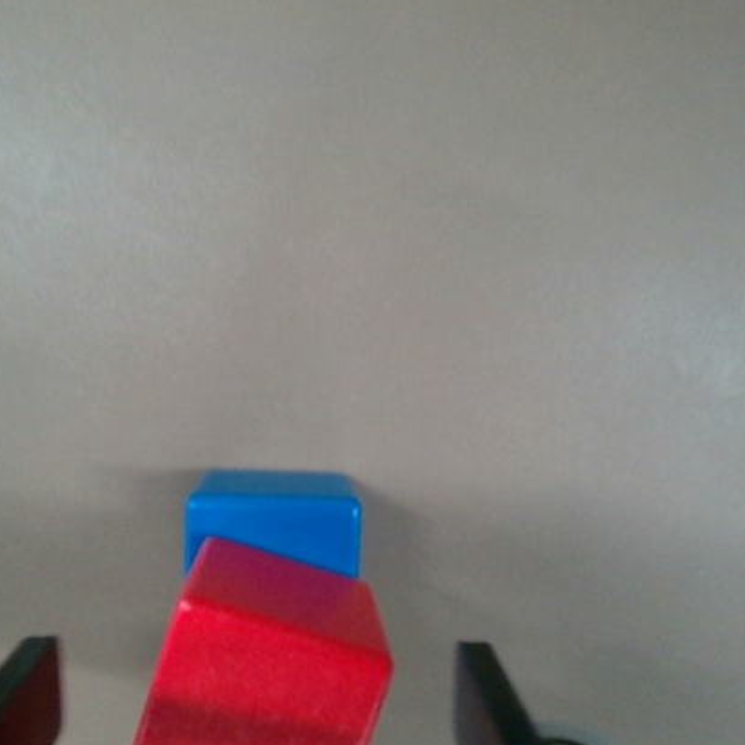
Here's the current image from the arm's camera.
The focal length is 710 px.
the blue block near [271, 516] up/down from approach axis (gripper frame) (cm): 2.4 up
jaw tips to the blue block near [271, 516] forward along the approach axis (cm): 3.8
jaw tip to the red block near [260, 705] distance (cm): 1.4
